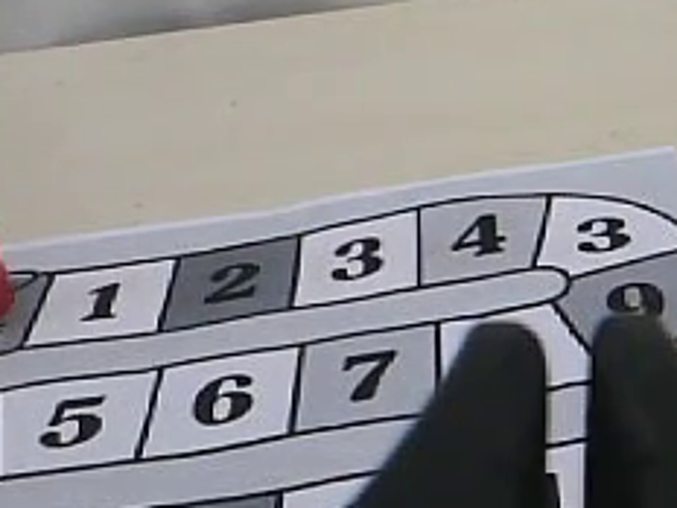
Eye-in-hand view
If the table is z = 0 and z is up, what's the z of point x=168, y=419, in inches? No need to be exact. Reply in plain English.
Relative to the table, the height of point x=168, y=419 is 0in.
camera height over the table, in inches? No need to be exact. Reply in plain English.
The camera is 11in above the table.
